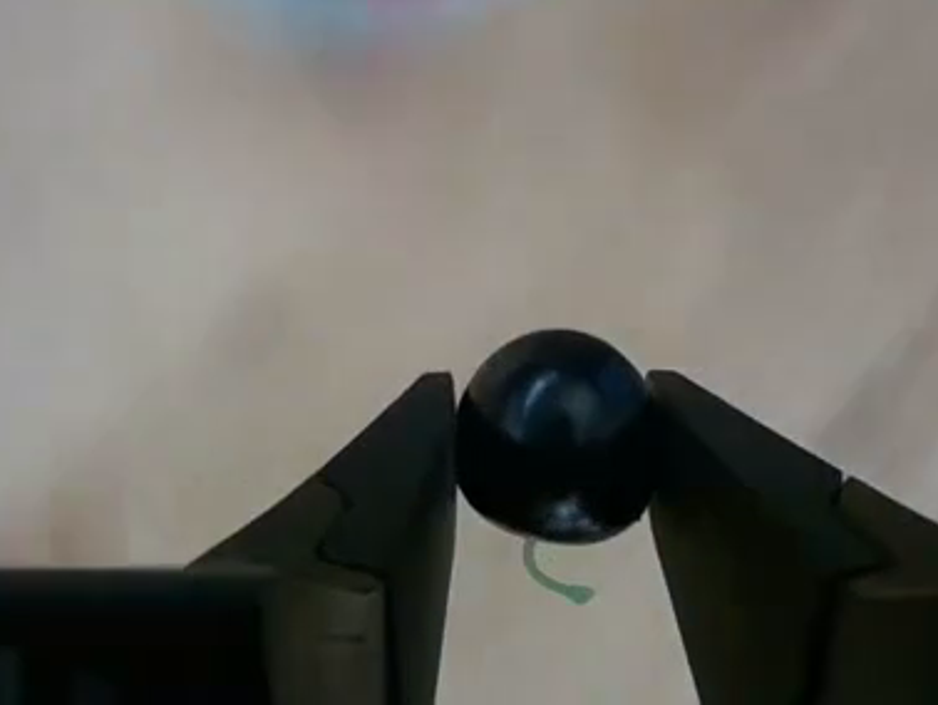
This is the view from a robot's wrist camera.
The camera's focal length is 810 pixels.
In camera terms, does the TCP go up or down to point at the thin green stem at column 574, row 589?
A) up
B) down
B
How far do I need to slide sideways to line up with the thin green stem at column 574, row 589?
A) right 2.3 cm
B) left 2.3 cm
A
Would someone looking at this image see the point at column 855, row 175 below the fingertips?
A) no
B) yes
A
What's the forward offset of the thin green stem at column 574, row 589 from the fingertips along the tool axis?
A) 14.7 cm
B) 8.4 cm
B
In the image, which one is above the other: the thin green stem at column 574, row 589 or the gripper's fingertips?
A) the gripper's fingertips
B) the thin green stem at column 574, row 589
A
